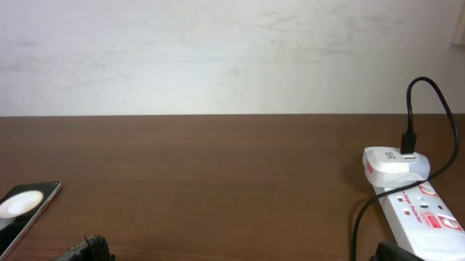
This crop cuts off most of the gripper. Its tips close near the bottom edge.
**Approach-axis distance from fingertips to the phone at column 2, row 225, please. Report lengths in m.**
approx. 0.203 m

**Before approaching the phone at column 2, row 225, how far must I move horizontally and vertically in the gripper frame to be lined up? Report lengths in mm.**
309 mm to the left; 159 mm down

